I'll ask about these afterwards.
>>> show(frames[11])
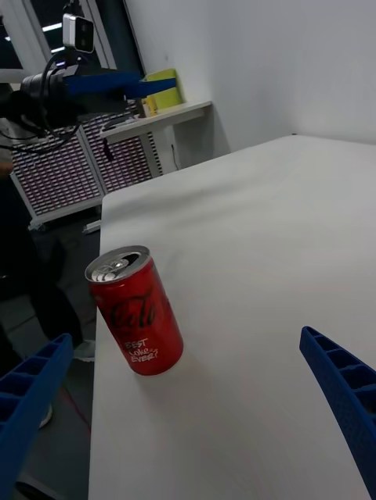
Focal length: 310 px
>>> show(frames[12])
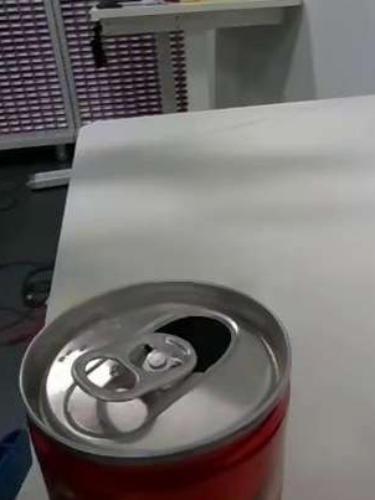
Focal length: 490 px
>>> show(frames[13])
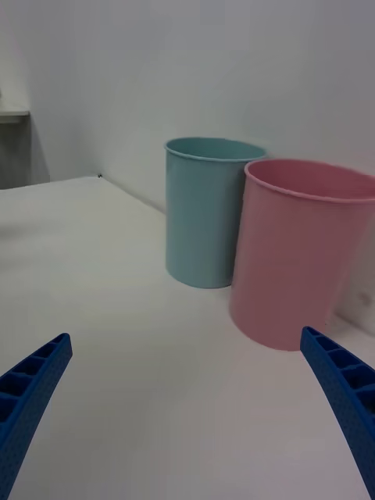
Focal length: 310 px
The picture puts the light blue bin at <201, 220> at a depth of 0.47 m.
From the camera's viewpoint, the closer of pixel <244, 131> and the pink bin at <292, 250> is the pink bin at <292, 250>.
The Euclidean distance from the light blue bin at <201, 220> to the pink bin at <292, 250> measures 0.16 m.
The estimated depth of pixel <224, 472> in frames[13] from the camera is 0.28 m.
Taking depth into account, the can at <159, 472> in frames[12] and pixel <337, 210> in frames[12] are 0.36 m apart.
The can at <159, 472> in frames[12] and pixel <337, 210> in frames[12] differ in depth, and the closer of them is the can at <159, 472> in frames[12].
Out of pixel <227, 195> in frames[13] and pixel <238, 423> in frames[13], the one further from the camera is pixel <227, 195> in frames[13].
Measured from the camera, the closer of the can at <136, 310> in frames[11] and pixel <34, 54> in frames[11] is the can at <136, 310> in frames[11].
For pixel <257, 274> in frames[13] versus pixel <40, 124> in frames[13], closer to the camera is pixel <257, 274> in frames[13].
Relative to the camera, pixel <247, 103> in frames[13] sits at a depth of 0.52 m.
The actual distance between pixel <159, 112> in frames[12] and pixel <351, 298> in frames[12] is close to 3.42 m.
